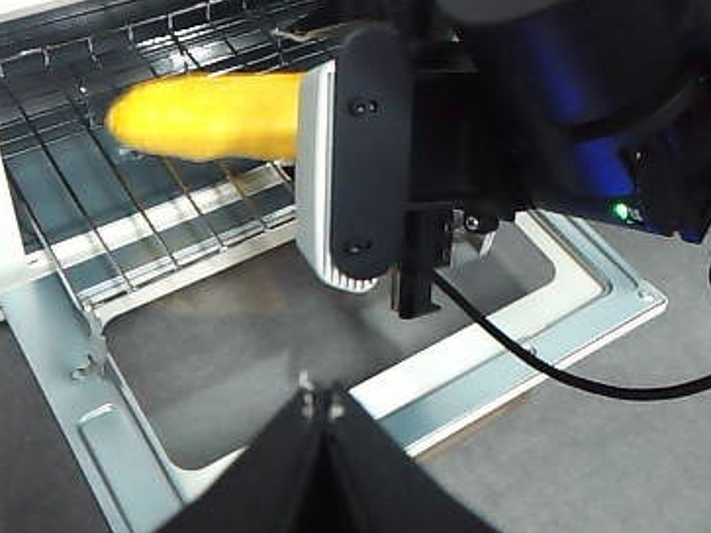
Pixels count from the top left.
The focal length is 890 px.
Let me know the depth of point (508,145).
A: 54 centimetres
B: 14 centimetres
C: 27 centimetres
C
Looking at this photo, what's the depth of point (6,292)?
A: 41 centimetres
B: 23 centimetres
A
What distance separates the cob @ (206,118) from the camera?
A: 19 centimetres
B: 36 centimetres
B
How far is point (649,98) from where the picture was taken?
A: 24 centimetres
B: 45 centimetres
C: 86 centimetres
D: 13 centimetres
A
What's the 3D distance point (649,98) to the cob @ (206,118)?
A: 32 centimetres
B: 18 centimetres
B
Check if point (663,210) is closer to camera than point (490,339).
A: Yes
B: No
A
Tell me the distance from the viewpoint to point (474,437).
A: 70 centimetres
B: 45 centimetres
B
